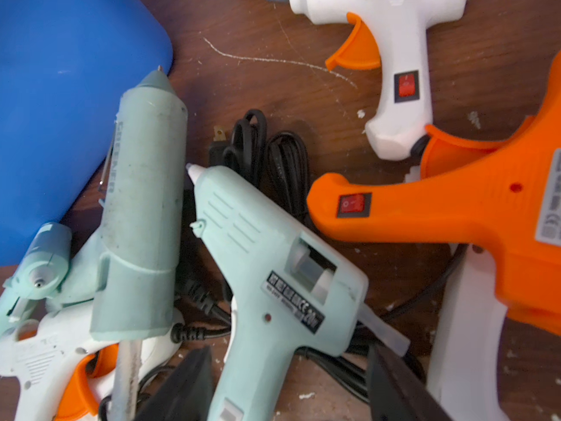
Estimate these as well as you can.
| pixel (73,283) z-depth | 20 cm |
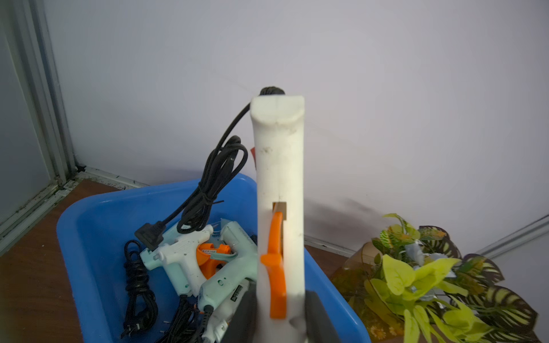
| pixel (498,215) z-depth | 54 cm |
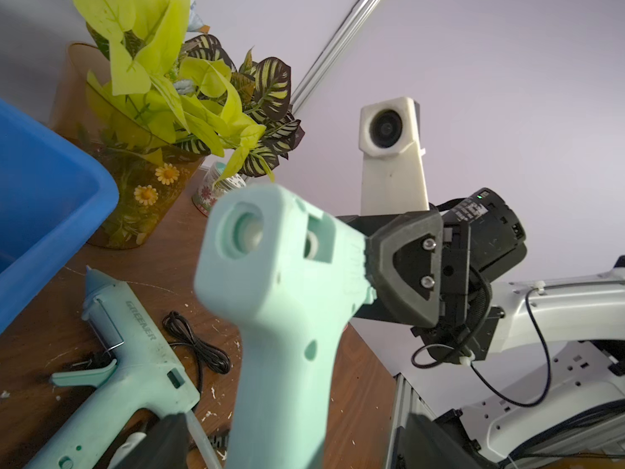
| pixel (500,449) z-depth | 40 cm |
